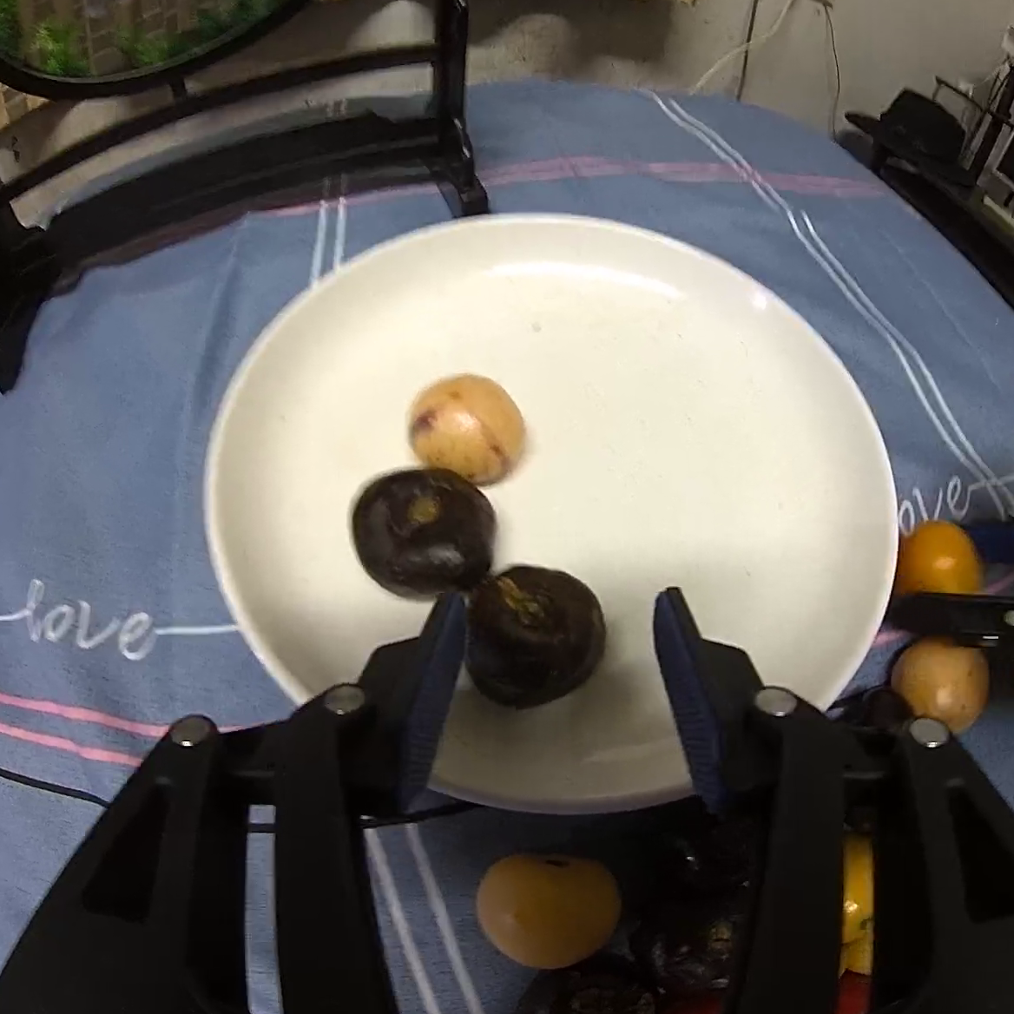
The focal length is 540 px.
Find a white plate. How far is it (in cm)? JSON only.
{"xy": [730, 398], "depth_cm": 22.8}
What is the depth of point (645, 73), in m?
0.84
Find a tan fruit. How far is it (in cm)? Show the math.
Position in the image: (468, 429)
Edge pixels: (411, 404), (526, 448)
Span in the image = √((526 − 411)² + (448 − 404)²) = 123 px
Actual span ≈ 4.3 cm
Distance from the camera = focal length × actual span ÷ span in the image = 540 × 4.3 ÷ 123 = 18.9 cm
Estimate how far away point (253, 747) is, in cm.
6.7
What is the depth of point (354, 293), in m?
0.22
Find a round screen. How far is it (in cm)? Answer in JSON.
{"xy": [212, 155], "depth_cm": 24.4}
